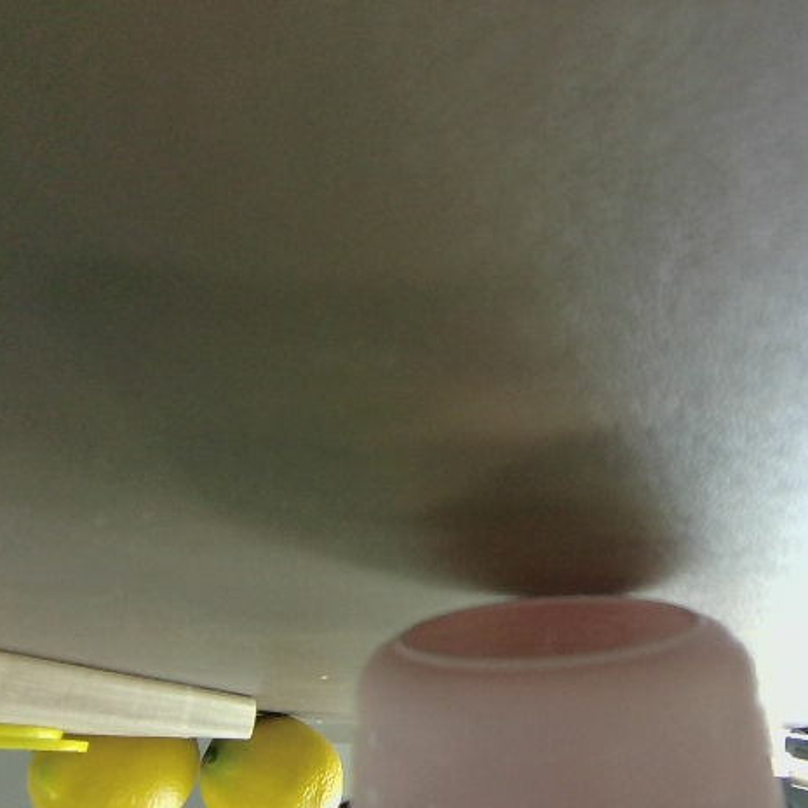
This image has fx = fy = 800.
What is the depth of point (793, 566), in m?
0.12
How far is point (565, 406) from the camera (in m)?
0.07
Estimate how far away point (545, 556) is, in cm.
11.8
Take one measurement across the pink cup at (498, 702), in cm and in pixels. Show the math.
Real span ~ 5.2 cm
Edges: (359, 702), (756, 702)
Span in the image = 756 - 359 = 397 px
